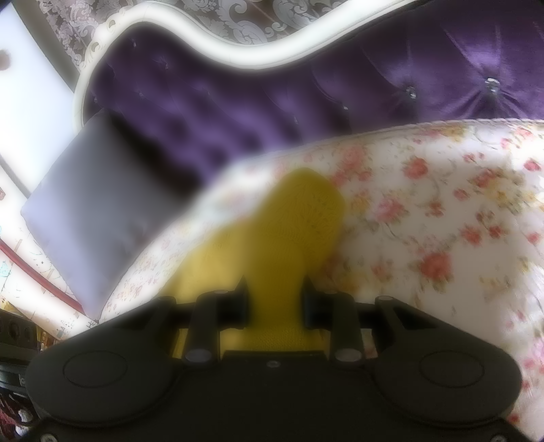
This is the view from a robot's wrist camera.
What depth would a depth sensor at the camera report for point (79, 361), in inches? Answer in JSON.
{"result_in": 1.6}

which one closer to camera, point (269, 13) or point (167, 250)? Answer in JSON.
{"result": "point (269, 13)"}

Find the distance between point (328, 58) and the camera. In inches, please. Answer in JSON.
{"result_in": 10.5}

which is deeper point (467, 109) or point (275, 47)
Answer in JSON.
{"result": "point (275, 47)"}

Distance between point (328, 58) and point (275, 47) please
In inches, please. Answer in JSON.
{"result_in": 4.2}

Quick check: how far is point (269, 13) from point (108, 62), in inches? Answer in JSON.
{"result_in": 17.6}

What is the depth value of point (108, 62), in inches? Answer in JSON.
{"result_in": 17.6}

